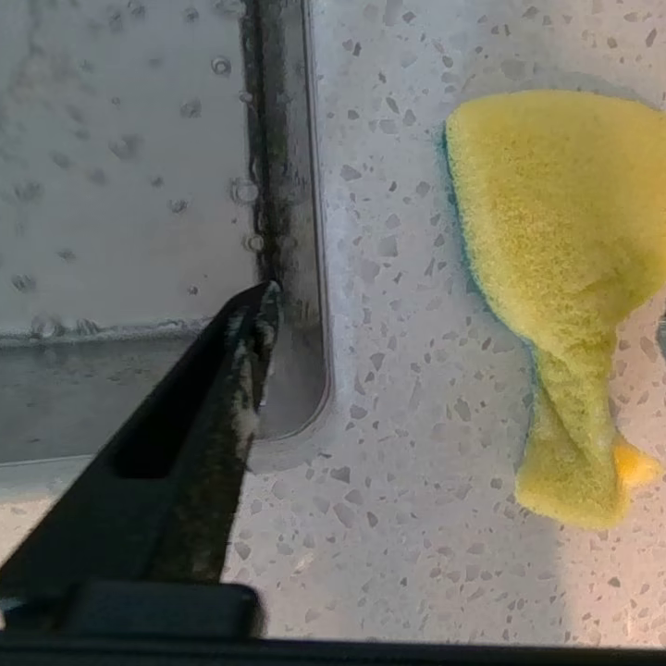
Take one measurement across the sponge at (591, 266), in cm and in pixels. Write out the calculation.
True size ≈ 10.5 cm
Edge pixels: (569, 91), (624, 512)
Apparent size = √((624 - 569)² + (512 - 91)²) = 425 px
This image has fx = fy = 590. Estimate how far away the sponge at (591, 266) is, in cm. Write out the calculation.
Distance from the camera = focal length · true size / apparent size = 590 · 10.5 / 425 = 14.6 cm
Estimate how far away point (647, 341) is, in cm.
15.6
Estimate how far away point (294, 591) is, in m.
0.147
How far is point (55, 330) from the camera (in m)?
0.318
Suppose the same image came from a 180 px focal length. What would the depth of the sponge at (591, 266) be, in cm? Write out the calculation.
Distance from the camera = focal length · true size / apparent size = 180 · 10.5 / 425 = 4.4 cm
